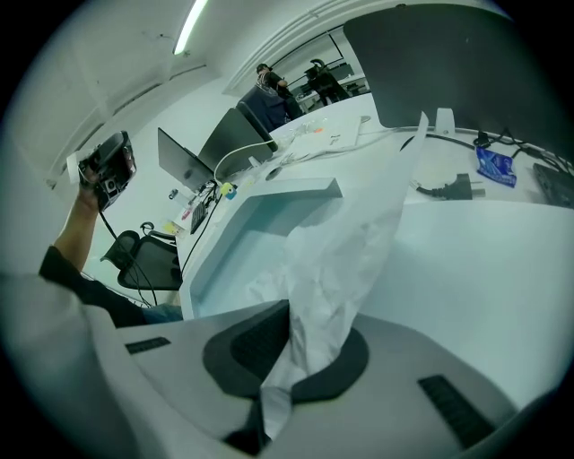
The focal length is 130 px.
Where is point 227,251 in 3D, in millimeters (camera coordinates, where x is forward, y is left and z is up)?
(297, 146, -44)

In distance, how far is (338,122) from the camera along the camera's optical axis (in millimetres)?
381

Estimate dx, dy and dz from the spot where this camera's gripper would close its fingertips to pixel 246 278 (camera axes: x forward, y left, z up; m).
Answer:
(0.128, 0.073, -0.031)

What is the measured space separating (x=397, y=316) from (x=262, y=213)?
0.299m

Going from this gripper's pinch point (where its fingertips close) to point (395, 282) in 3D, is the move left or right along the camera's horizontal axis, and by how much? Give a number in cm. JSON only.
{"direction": "right", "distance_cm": 11.9}

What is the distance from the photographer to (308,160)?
0.355 meters

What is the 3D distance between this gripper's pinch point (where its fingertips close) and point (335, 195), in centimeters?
15.3

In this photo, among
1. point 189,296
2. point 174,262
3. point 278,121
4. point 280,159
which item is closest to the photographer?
point 189,296

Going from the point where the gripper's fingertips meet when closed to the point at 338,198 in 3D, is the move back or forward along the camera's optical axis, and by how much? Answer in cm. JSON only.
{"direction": "forward", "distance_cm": 8.7}

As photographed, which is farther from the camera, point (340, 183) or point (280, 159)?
point (280, 159)

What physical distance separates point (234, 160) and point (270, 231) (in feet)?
1.878

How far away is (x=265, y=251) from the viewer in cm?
24.5

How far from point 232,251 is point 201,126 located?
3.486m

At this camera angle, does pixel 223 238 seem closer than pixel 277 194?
No

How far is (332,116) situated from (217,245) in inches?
27.70

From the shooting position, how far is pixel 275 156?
0.532 meters

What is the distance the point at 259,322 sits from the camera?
0.220 feet

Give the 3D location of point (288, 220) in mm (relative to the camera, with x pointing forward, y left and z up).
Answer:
(254, 3, 23)

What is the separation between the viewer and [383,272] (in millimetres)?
130

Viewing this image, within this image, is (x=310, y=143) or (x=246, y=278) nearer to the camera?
(x=246, y=278)

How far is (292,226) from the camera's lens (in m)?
0.239

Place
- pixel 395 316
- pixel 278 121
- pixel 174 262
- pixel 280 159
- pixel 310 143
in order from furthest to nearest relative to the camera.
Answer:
pixel 278 121 > pixel 174 262 > pixel 280 159 > pixel 310 143 > pixel 395 316

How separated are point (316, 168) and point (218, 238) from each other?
27.7cm

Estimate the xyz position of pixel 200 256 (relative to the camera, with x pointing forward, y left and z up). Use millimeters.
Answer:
(263, 196, -53)

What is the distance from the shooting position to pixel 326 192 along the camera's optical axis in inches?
6.76

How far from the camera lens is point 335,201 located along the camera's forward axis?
0.193 m

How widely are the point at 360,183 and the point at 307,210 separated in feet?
0.350
